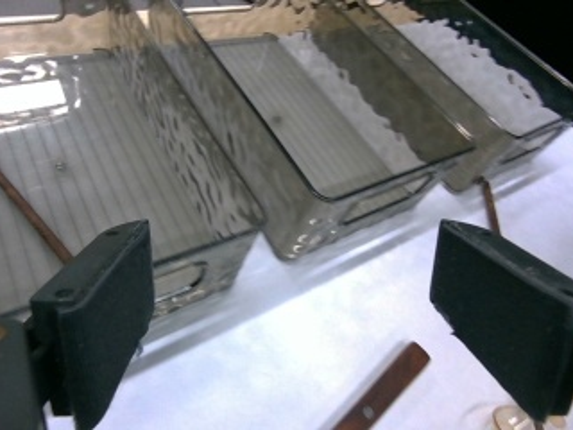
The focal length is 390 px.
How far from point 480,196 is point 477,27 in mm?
210

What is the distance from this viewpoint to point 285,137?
0.35 meters

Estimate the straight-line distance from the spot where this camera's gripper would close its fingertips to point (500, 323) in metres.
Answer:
0.05

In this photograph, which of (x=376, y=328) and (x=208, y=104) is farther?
(x=208, y=104)

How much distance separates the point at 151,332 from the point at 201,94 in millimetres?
179

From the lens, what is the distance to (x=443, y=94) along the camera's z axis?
348 millimetres

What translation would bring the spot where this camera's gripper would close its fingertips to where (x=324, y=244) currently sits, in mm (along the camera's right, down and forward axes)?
(25, 14, 176)

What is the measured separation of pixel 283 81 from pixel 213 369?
11.27 inches

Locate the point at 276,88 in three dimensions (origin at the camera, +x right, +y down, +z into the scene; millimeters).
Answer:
(-10, -125, 384)

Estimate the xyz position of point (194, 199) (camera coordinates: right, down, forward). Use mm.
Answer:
(-66, -11, 272)

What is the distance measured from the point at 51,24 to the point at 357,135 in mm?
283

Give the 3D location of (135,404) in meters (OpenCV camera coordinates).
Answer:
(-0.080, 0.099, 0.199)

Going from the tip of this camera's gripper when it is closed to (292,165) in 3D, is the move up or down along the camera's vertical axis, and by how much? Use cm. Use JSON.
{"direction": "up", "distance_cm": 3.6}

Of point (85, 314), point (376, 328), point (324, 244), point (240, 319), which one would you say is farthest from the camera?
point (324, 244)

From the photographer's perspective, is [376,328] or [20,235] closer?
[20,235]

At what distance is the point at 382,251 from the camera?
0.31 metres

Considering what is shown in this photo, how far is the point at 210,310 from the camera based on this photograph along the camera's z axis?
24.0cm

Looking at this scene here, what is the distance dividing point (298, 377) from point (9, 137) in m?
0.26

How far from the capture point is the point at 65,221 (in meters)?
0.24

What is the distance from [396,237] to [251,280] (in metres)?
0.13

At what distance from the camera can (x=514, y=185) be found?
1.346 ft

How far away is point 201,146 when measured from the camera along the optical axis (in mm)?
235

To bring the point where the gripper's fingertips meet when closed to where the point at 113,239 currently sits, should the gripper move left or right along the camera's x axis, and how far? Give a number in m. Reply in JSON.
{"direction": "left", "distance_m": 0.041}

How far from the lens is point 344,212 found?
246 mm

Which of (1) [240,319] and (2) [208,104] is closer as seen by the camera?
(1) [240,319]

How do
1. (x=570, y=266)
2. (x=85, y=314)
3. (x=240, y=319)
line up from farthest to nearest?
1. (x=570, y=266)
2. (x=240, y=319)
3. (x=85, y=314)

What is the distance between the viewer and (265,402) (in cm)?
21.9
